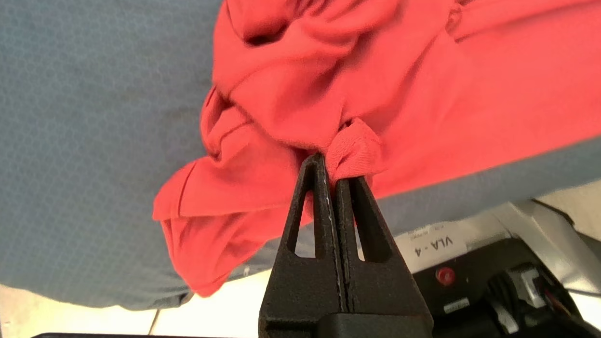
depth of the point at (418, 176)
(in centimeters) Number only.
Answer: 20.4
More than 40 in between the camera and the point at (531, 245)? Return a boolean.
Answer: false
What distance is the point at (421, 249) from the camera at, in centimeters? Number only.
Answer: 51.0
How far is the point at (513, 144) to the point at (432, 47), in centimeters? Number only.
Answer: 8.0
